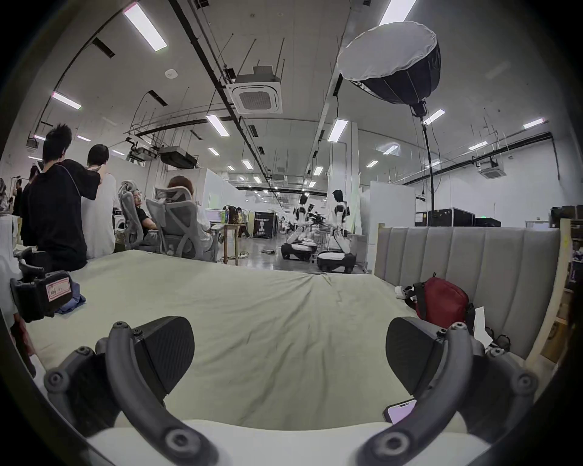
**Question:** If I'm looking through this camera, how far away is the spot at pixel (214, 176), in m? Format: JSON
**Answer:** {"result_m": 6.66}

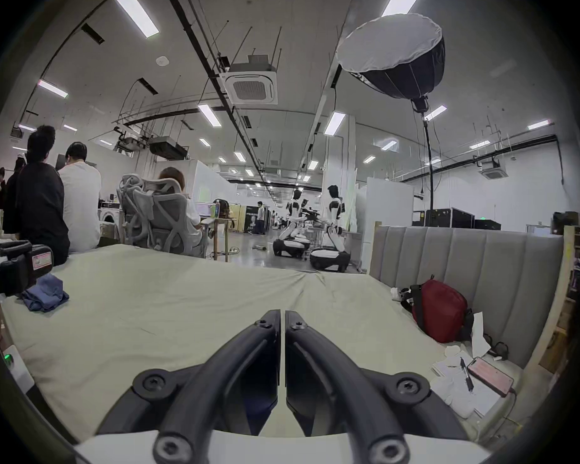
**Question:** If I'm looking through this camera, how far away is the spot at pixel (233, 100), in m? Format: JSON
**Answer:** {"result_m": 3.01}

